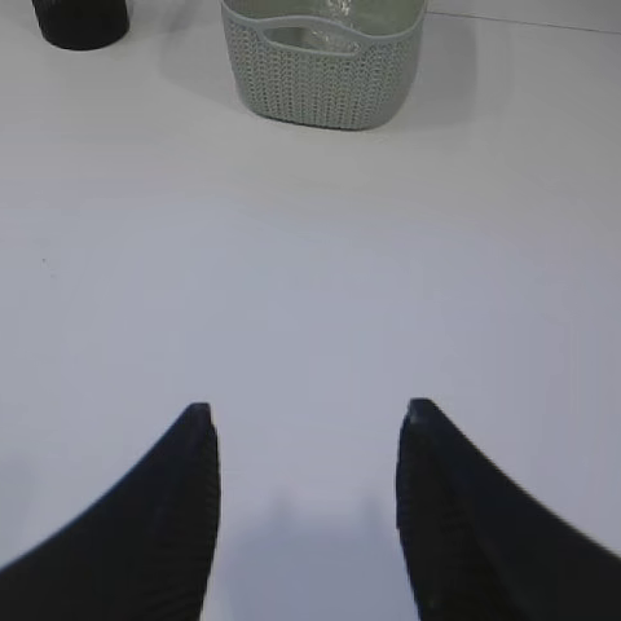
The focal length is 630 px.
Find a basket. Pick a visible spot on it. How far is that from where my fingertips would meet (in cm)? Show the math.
Where the fingertips would meet: at (305, 419), depth ≈ 12.1 cm
Basket: at (322, 64), depth ≈ 46.2 cm
Ahead = object depth - fingertip depth = 46.2 - 12.1 = 34.1 cm
Right of the fingertips ≈ 0.9 cm
Down from the fingertips ≈ -18.7 cm
Straight-line distance = √(ahead² + right² + down²) = √(34.1² + 0.9² + (-18.7)²) = 38.9 cm
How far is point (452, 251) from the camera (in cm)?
44.5
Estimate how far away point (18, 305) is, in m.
0.398
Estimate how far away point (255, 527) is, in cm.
32.4
